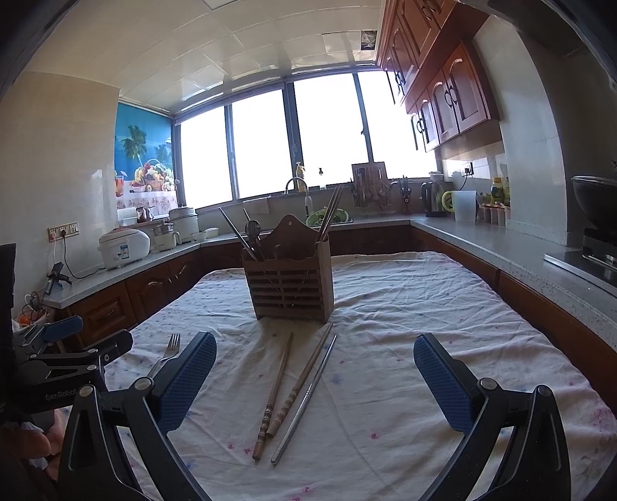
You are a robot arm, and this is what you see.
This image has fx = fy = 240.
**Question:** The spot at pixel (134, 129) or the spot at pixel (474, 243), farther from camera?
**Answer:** The spot at pixel (134, 129).

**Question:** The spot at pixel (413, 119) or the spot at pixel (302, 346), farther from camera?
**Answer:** The spot at pixel (413, 119).

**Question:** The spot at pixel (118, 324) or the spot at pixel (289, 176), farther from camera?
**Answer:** The spot at pixel (289, 176).

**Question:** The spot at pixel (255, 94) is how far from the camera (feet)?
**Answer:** 6.2 ft.

